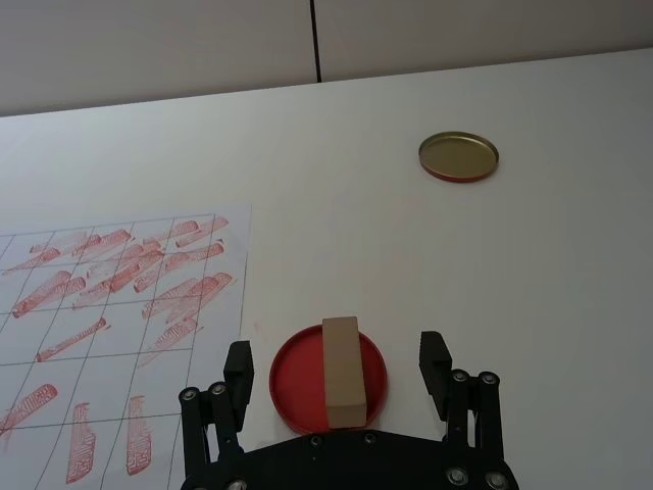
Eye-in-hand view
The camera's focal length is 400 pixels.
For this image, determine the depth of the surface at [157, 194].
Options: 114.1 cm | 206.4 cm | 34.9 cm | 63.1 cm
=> 34.9 cm
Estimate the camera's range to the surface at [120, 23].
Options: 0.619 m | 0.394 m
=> 0.394 m
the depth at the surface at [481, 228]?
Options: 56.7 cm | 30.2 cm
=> 30.2 cm
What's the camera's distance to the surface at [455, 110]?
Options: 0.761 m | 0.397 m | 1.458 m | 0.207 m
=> 0.397 m
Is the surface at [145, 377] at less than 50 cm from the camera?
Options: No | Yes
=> Yes
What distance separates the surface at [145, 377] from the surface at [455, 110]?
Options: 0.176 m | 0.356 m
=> 0.356 m
